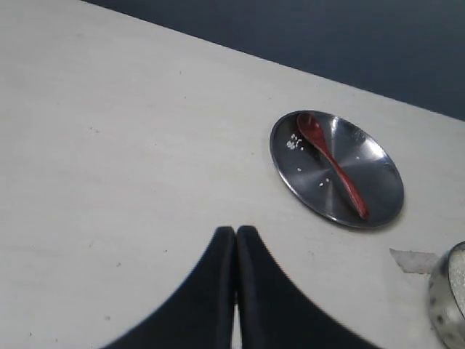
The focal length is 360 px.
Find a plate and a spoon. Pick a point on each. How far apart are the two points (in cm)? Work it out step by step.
Plate: pixel (304, 169), depth ≈ 47.4 cm
Spoon: pixel (309, 126), depth ≈ 51.5 cm
Offset across the image ≈ 6.2 cm
Depth offset = 51.5 − 47.4 = 4.1 cm
Total distance = √(offset across the image² + depth offset²) = √(6.2² + 4.1²) = 7.4 cm
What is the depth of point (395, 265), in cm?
42.5
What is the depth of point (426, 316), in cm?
39.3
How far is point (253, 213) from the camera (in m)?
0.407
